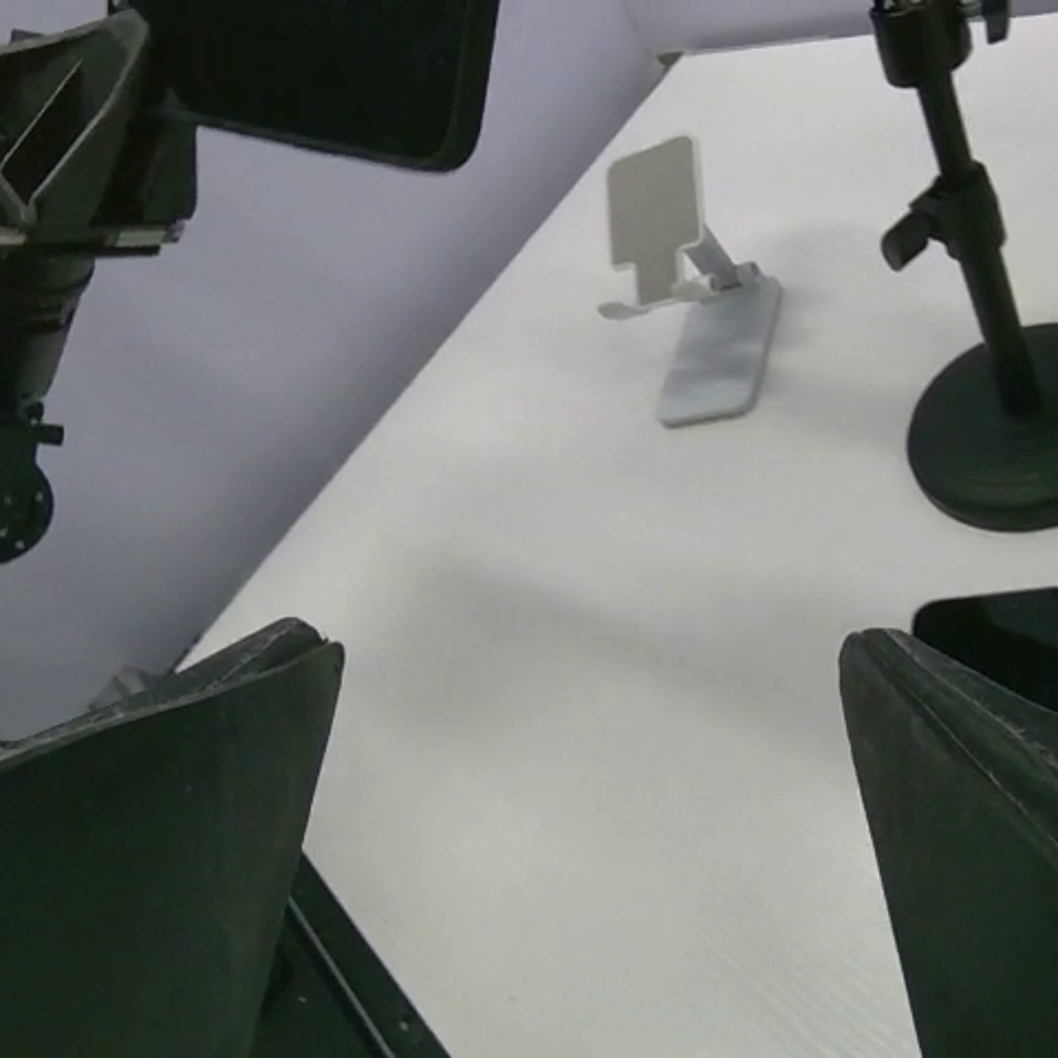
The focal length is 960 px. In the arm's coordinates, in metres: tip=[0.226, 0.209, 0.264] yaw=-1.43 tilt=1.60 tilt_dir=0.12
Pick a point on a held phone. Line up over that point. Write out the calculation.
Held phone: pixel (314, 78)
Where the gripper would land: (1024, 1027)
Error right in the picture ≈ -0.066 m
Error up in the picture ≈ 0.191 m
Picture right, in the arm's axes = (cos(yaw), sin(yaw)) = (cos(-1.43), sin(-1.43)) = (0.140, -0.990)
Picture up, in the arm's axes = (-sin(yaw), cos(yaw)) = (0.990, 0.140)
Move = error right · picture right + error up · picture up = -0.066 · (0.140, -0.990) + 0.191 · (0.990, 0.140) = (0.180, 0.092) m
New position = tip + move = (0.226, 0.209) + (0.180, 0.092) = (0.406, 0.301) m
Distance to move = √(0.180² + 0.092²) = 0.202 m
Lined up to begin with (within 0.02 m)? 0.202 ≥ 0.02, so no
